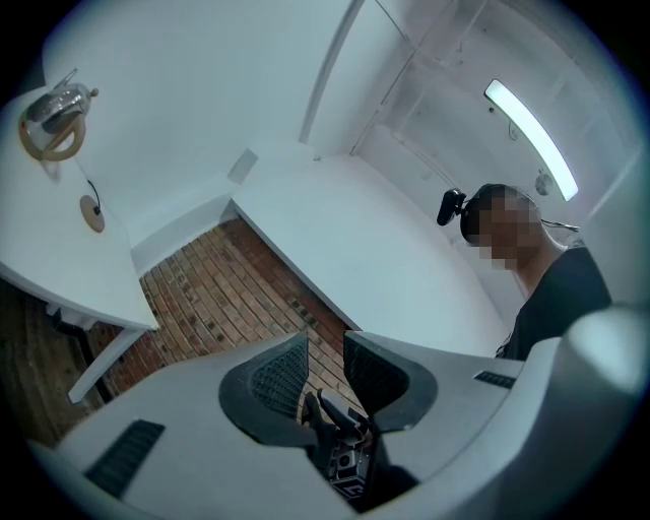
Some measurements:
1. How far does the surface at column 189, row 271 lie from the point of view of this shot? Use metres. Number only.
0.682
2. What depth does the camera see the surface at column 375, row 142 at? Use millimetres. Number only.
1597
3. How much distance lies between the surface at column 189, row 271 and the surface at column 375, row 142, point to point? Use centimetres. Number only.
223.3
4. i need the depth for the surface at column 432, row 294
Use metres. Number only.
1.078
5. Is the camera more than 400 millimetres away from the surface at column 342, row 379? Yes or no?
Yes.
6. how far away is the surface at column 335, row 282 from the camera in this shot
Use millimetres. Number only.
818
